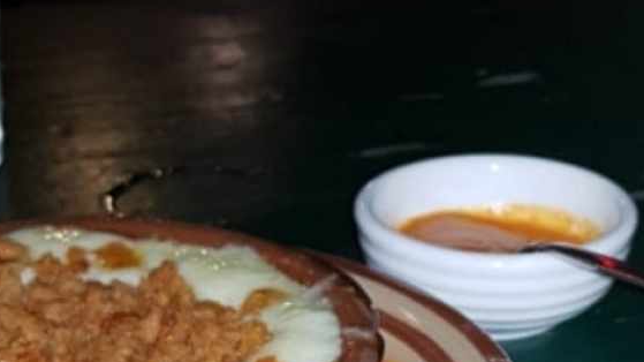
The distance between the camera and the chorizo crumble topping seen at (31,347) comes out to fifty-seven centimetres.
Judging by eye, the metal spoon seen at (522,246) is seventy-five centimetres from the camera.
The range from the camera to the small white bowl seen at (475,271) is seventy-one centimetres.
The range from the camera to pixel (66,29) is one hundred one centimetres.
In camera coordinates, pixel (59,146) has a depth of eighty-eight centimetres.
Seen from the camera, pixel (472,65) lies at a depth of ninety-nine centimetres.
